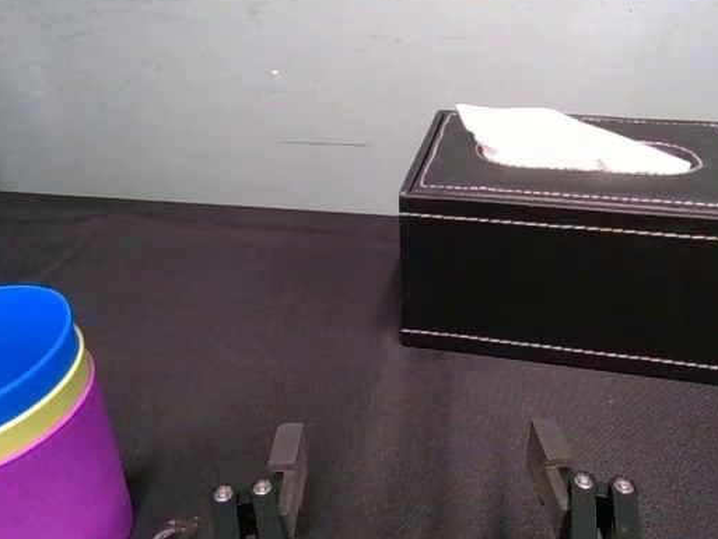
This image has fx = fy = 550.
How far away from the viewer does the surface at <503, 216> sit?
approx. 25.0cm

What's the range from the camera to the surface at <342, 429>?
approx. 26.6cm

What is the depth separation between the surface at <77, 493> and the surface at <3, 240>, the farther of the two?
approx. 25.7cm

How far is the surface at <713, 202> from me, looking through this camera?
approx. 23.4cm

